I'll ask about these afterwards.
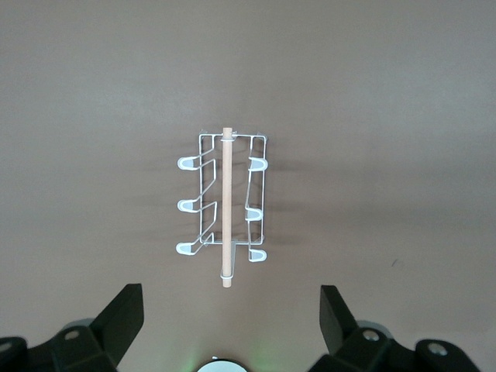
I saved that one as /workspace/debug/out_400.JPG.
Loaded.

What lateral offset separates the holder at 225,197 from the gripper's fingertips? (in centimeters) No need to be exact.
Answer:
3 cm to the left.
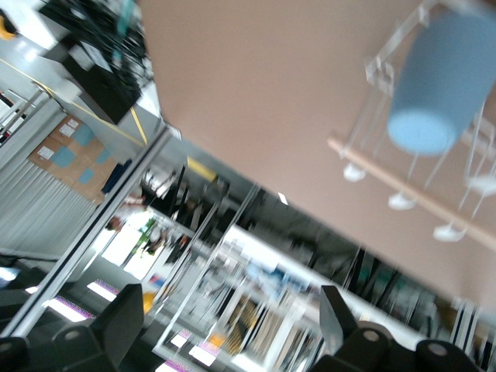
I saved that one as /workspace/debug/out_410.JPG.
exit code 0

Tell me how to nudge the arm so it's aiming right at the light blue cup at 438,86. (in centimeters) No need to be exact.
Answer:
15 cm to the right / 13 cm up.
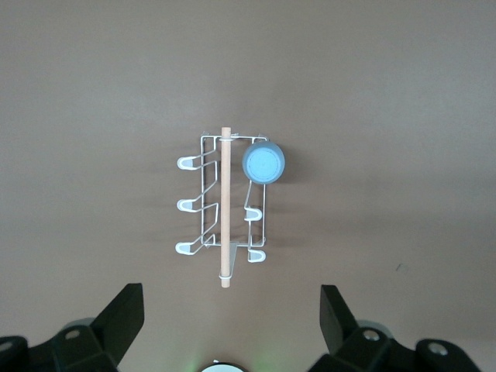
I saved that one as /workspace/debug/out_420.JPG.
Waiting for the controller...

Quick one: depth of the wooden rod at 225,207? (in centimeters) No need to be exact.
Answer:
45 cm.
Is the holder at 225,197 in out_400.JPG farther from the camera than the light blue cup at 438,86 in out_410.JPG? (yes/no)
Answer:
Yes.
